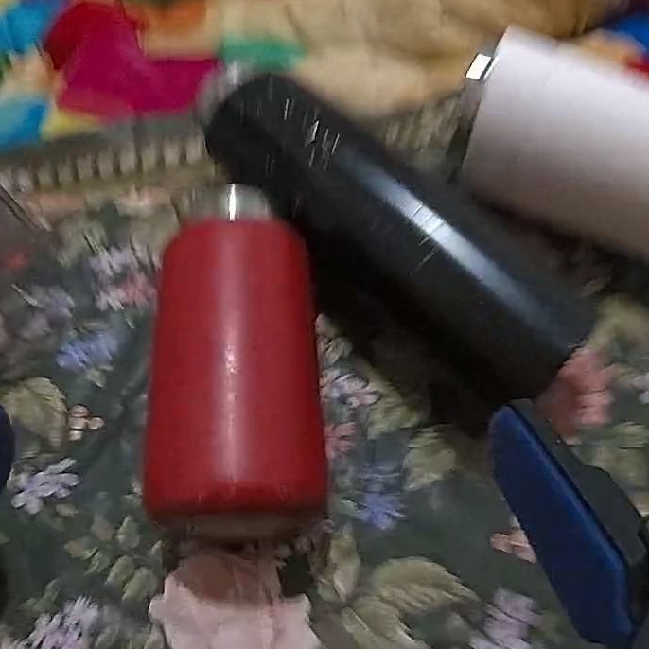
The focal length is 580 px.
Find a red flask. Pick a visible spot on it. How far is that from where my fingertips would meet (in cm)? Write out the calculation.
Where the fingertips would meet: pixel (249, 393), depth ≈ 13.1 cm
Red flask: pixel (236, 453), depth ≈ 16.1 cm
Ahead = object depth − fingertip depth = 16.1 − 13.1 = 3.0 cm
Right of the fingertips ≈ -0.4 cm
Down from the fingertips ≈ 2.6 cm
Total distance = √(ahead² + right² + down²) = √(3.0² + (-0.4)² + 2.6²) = 4.0 cm
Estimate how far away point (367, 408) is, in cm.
21.9
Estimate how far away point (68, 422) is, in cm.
22.3
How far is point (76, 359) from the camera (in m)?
0.241
